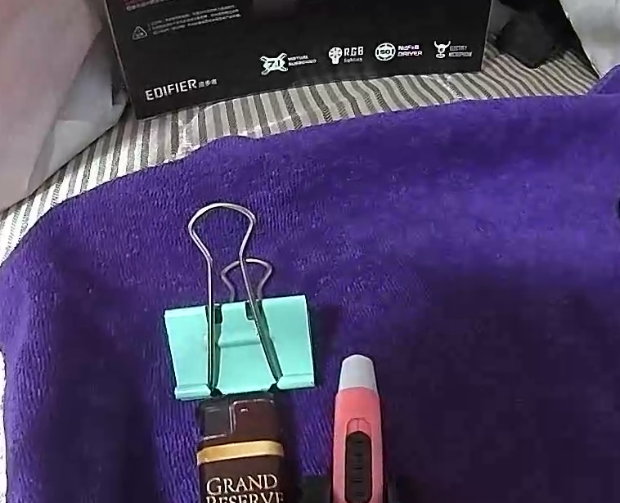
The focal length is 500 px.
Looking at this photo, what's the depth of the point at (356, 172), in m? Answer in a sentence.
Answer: In this image, the depth of the point at (356, 172) is roughly 0.182 meters.
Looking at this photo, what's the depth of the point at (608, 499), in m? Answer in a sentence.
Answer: In this image, the depth of the point at (608, 499) is roughly 0.108 meters.
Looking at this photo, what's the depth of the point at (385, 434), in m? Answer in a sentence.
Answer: In this image, the depth of the point at (385, 434) is roughly 0.129 meters.
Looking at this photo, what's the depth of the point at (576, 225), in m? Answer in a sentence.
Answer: In this image, the depth of the point at (576, 225) is roughly 0.182 meters.
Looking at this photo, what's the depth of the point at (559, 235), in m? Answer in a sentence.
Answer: In this image, the depth of the point at (559, 235) is roughly 0.179 meters.
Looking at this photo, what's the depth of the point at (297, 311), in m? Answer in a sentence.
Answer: In this image, the depth of the point at (297, 311) is roughly 0.138 meters.
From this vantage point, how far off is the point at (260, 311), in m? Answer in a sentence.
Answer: The depth of the point at (260, 311) is 0.138 meters.
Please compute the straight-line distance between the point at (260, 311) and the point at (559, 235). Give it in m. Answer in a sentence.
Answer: The distance of the point at (260, 311) from the point at (559, 235) is about 0.120 meters.
